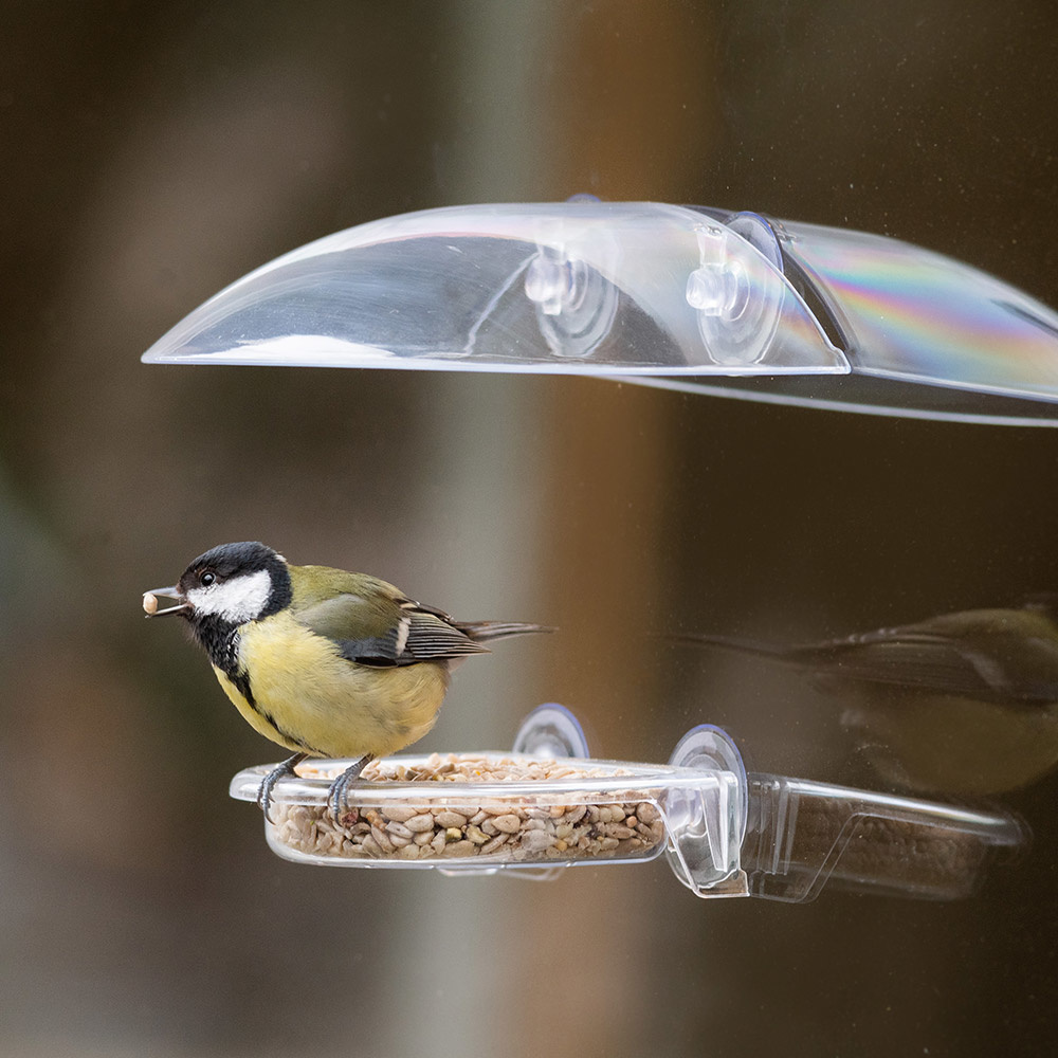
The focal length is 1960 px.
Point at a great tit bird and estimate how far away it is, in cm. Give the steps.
Location: (322, 653)
Edges: (144, 596), (442, 694)
Size in pixels = √((442 - 144)² + (694 - 596)²) = 314 px
Actual size ≈ 9.1 cm
Depth = focal length · actual size / size in pixels = 1960 · 9.1 / 314 = 56.8 cm
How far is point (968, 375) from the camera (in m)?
0.470
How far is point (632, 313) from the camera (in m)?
0.547
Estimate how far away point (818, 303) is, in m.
0.485
